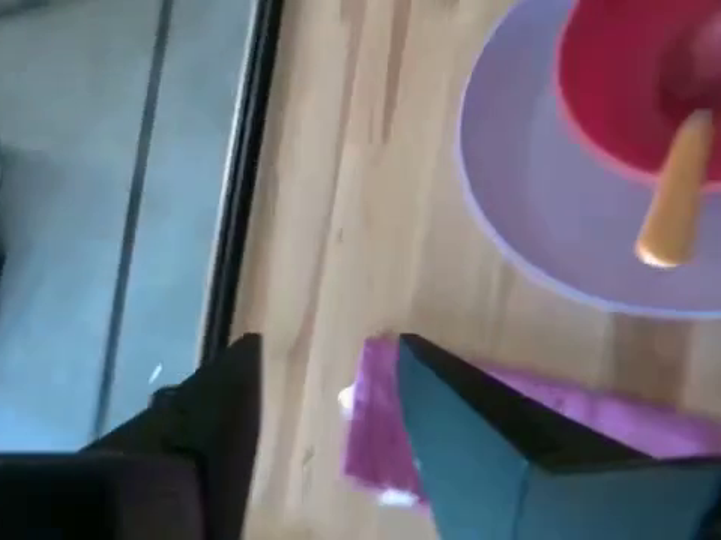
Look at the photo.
Within the camera frame, is the yellow handle near (667, 234) situated up or down from the small red plastic bowl near (619, 35)?
down
Should the robot move its gripper left or right to line up with the spoon near (703, 60)?
right
From the camera's view, does the gripper sit left or right of the yellow handle near (667, 234)?
left
